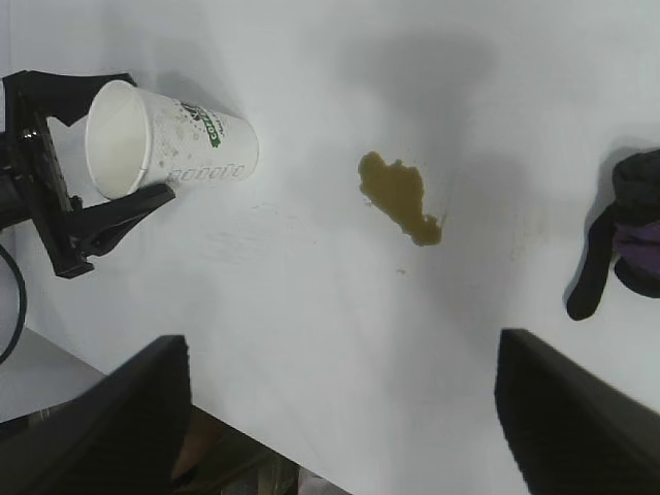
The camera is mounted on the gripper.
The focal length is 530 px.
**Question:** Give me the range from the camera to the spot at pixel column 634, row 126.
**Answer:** About 279 mm from the camera.

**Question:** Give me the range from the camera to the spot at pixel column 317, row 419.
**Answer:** About 413 mm from the camera.

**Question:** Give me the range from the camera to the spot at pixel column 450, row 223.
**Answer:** About 344 mm from the camera.

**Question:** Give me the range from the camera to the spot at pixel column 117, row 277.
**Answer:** About 573 mm from the camera.

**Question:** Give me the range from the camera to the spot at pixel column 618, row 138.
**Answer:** About 284 mm from the camera.

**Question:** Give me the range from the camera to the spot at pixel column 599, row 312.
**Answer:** About 295 mm from the camera.

